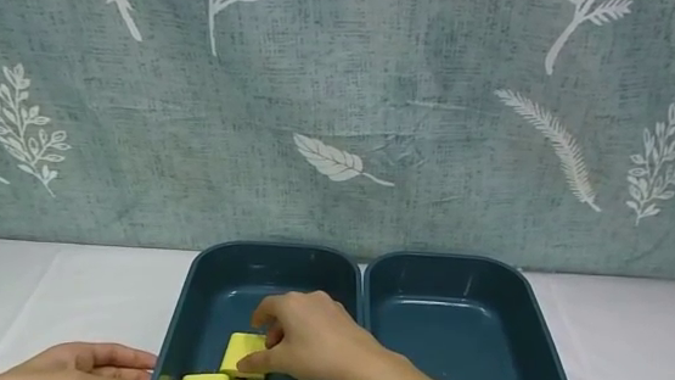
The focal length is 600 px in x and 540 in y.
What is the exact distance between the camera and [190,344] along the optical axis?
0.54 m

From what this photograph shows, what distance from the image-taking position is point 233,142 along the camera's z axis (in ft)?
1.97

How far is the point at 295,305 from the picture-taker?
0.45m

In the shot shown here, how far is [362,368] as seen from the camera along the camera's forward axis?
39.1 centimetres

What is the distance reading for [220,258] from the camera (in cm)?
58.4

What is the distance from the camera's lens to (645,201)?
0.62 metres

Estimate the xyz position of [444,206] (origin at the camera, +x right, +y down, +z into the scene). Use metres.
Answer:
(0.111, 0.021, 0.625)

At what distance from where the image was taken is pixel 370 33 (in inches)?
21.08

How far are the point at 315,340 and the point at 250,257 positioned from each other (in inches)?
7.71

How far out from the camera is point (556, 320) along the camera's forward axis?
25.12 inches

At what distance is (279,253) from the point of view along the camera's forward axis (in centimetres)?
61.3

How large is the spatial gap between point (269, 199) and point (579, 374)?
36.9cm

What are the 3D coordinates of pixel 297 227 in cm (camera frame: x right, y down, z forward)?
(-4.3, 4.7, 65.6)

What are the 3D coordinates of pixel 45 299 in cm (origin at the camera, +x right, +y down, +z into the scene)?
(-29.8, 12.6, 60.8)
